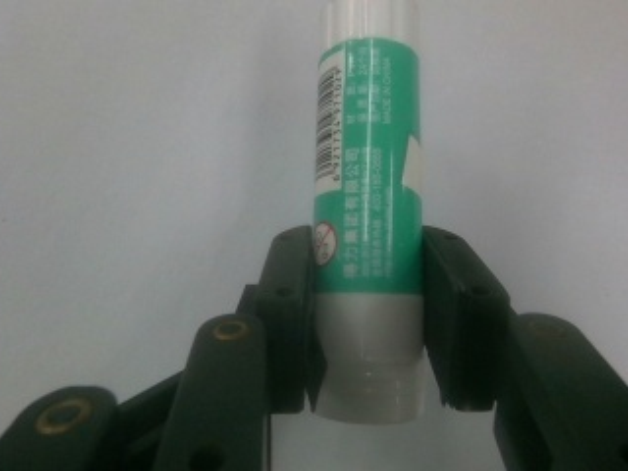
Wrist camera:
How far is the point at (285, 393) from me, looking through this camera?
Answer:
72 mm, roughly.
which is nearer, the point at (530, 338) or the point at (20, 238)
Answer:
The nearer one is the point at (530, 338).
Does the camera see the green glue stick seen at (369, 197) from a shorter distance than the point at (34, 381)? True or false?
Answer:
true
